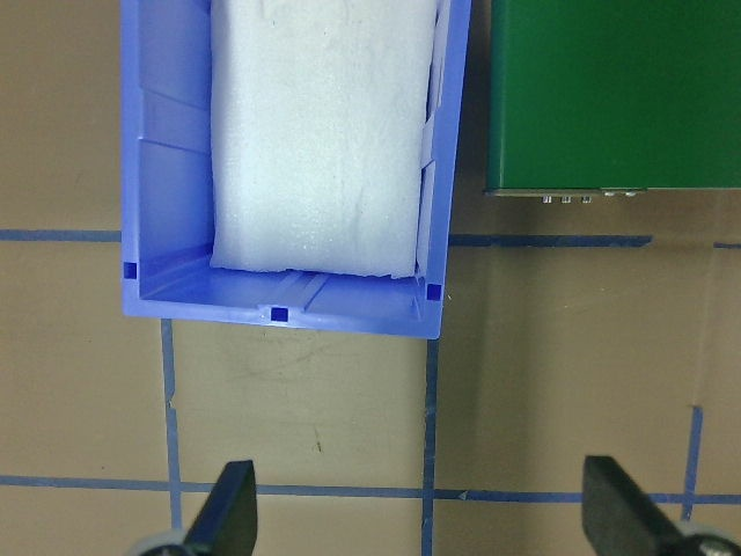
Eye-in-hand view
Counting only the direction the gripper points, the green belt located at (614, 94) is ahead of the jaw tips by 9.1 inches.
Counting only the direction the gripper points, the blue bin located at (163, 174) is ahead of the jaw tips by 8.2 inches.
Lining the jaws up with the green belt located at (614, 94) requires a translation of 6.0 inches right and 6.3 inches up.
Compared with the fingertips, the blue bin located at (163, 174) sits off to the side by 6.0 inches left.
In the camera picture, the jaws need to travel toward the blue bin located at (163, 174) by going up.
